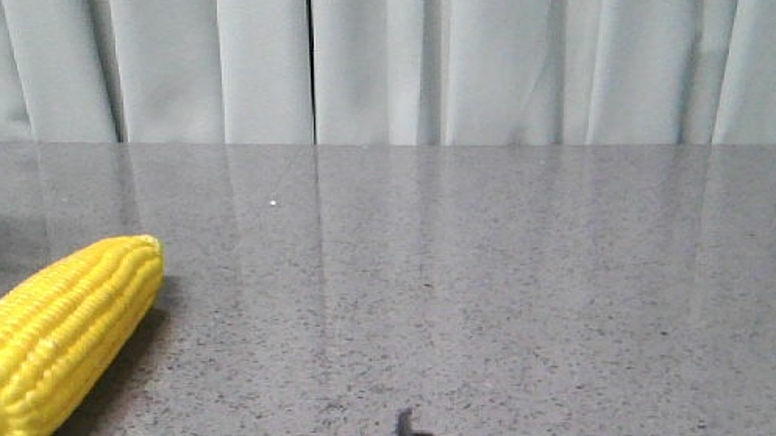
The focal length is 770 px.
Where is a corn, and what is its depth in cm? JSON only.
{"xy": [2, 383], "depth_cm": 26.5}
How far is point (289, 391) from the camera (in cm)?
32.8
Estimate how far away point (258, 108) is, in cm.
75.7
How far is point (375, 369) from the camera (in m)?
0.344
